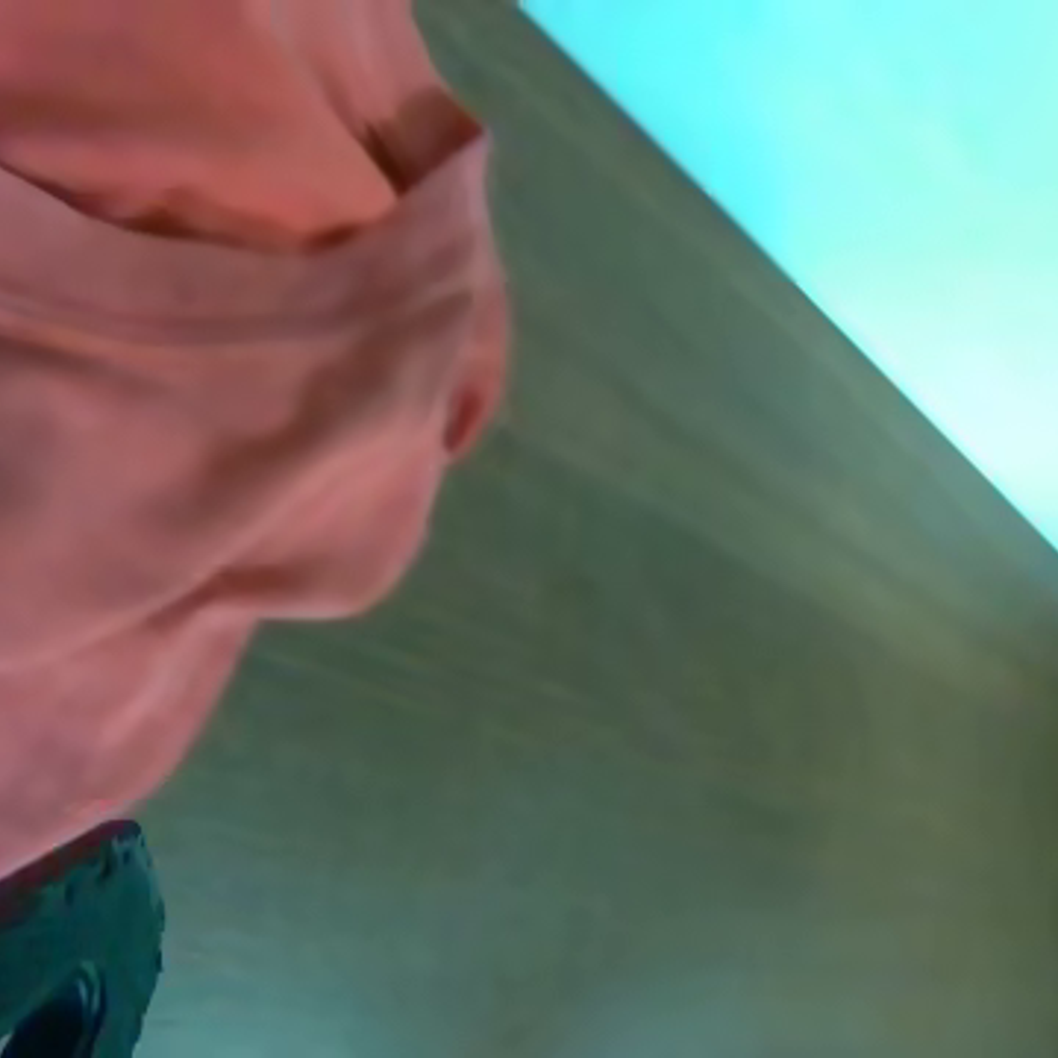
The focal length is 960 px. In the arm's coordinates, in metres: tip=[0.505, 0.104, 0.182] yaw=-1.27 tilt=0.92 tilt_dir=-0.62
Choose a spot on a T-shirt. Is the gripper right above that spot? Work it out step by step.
T-shirt: at (33, 383)
Going straight down, the gripper lands at: (139, 724)
Gap right in the image ≈ -0.024 m
Gap up in the image ≈ 0.059 m
Image right, in the arm's axes = (cos(yaw), sin(yaw)) = (cos(-1.27), sin(-1.27)) = (0.296, -0.955)
Image up, in the arm's axes = (-sin(yaw), cos(yaw)) = (0.955, 0.296)
Move = gap right × image right + gap up × image up = -0.024 × (0.296, -0.955) + 0.059 × (0.955, 0.296) = (0.049, 0.040) m
Target = tip + move = (0.505, 0.104) + (0.049, 0.040) = (0.554, 0.144) m
Distance to move = √(0.049² + 0.040²) = 0.063 m
Lined up (within 0.02 m)? 0.063 ≥ 0.02, so no
